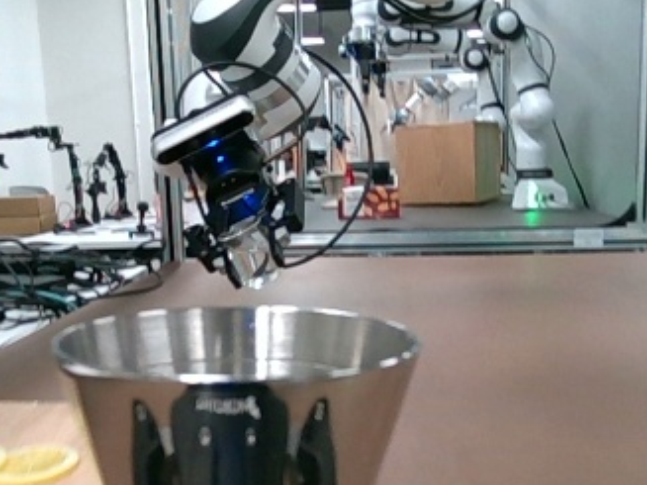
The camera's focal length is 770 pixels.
(1) Answer this for the image: the surface at 465,284 closer to the camera than the surface at 422,450? Return a boolean.
Solution: False
(2) Nearer to camera: the surface at 238,86, or the metal cup at 234,464?
Solution: The metal cup at 234,464.
(3) What depth does the camera see the surface at 84,347 at, in centimeters?
Solution: 10.2 cm.
(4) Say the depth of the surface at 572,367. Use centimeters.
Solution: 74.8 cm.
(5) From where the camera stands, is the surface at 111,299 or the surface at 444,462 closer?
Solution: The surface at 444,462.
